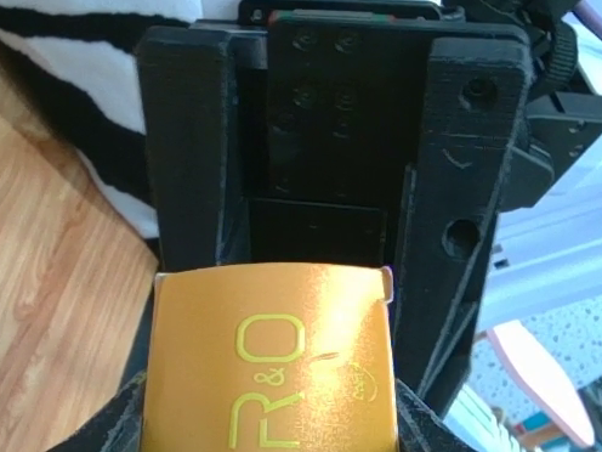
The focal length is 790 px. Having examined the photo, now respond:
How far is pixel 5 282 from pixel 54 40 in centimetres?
15.9

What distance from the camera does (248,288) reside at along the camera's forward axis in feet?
0.41

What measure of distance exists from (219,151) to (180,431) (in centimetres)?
8.8

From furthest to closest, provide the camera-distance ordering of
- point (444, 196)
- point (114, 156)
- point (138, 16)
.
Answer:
1. point (114, 156)
2. point (138, 16)
3. point (444, 196)

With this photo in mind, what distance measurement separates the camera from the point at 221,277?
0.13 meters

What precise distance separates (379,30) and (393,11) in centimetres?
1.3

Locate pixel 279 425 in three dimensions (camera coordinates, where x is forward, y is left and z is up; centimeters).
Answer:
(11.2, 0.3, -2.9)

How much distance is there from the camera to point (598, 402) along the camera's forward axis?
407.5cm

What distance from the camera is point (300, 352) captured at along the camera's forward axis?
0.389ft

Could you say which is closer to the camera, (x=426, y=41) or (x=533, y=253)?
(x=426, y=41)

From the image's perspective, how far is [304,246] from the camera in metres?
0.22

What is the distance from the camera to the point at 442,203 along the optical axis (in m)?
0.18

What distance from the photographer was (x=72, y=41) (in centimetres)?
49.6

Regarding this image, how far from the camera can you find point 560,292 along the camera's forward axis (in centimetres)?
47.2

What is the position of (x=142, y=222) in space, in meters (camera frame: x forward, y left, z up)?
(0.566, 0.115, 0.001)

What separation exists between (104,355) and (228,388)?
0.38 metres

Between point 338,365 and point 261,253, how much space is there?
10.6 centimetres

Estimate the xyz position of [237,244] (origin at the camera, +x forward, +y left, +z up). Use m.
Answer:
(0.206, 0.017, -0.005)

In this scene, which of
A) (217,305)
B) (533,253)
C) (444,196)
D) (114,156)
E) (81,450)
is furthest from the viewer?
(114,156)

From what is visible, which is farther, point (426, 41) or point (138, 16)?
point (138, 16)

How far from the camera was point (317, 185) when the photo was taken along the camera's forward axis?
21.1cm

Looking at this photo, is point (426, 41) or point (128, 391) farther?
point (426, 41)

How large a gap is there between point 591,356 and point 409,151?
2657 mm
